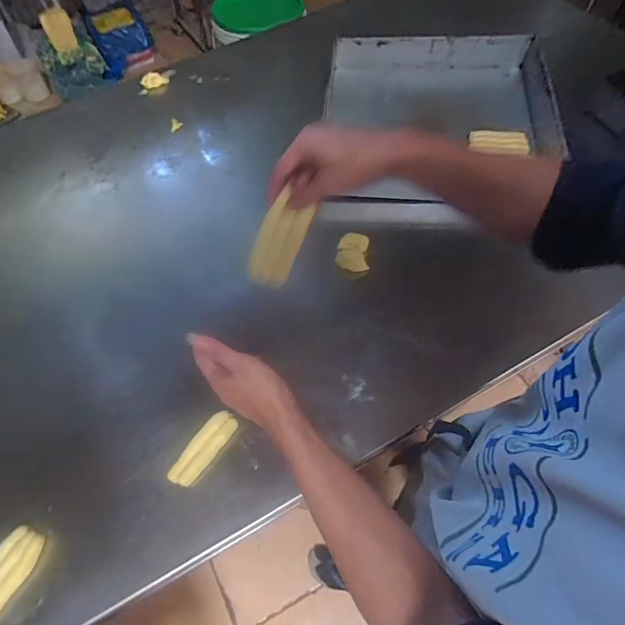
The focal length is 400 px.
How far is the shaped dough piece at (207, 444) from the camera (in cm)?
52.5
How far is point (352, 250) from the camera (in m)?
0.646
